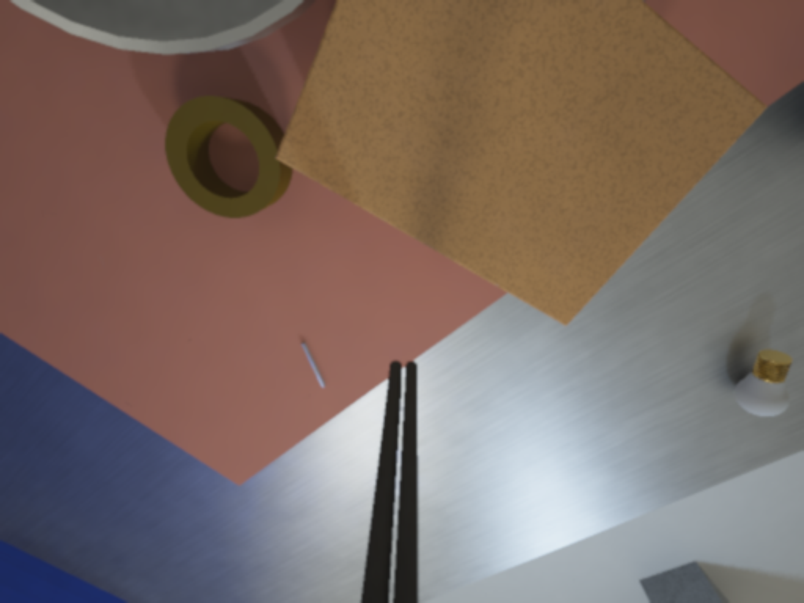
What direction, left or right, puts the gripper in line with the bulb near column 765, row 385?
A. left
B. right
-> B
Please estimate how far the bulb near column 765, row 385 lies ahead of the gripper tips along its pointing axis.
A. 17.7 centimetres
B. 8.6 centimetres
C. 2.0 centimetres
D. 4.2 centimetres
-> B
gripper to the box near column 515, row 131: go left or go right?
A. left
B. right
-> B
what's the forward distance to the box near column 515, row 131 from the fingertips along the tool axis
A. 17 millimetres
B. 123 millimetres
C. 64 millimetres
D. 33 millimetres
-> A
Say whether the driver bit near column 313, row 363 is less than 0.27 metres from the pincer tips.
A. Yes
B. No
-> A
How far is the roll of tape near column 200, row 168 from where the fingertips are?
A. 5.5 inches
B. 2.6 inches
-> A
